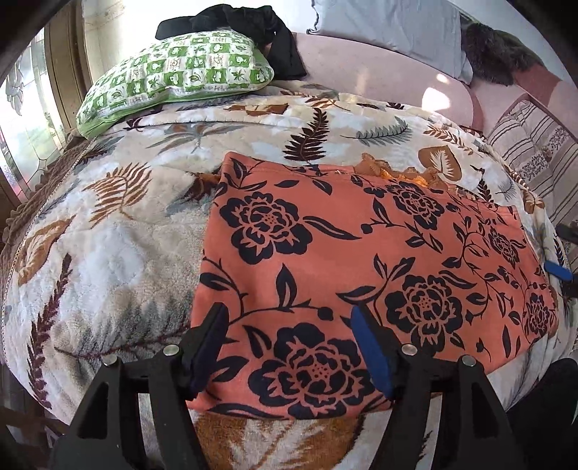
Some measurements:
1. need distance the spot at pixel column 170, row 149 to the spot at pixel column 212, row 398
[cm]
Around 34.8 cm.
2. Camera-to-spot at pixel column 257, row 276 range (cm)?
About 16.1 cm from the camera.
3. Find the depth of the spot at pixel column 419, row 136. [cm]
I'd say 41.3 cm.
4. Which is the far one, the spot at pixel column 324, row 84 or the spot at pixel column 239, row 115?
The spot at pixel column 324, row 84 is the more distant one.
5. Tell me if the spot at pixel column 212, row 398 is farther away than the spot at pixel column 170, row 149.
No
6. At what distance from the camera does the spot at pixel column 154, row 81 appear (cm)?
Maybe 31.0 cm.
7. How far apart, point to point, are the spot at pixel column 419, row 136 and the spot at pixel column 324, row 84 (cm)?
About 28.9 cm apart.
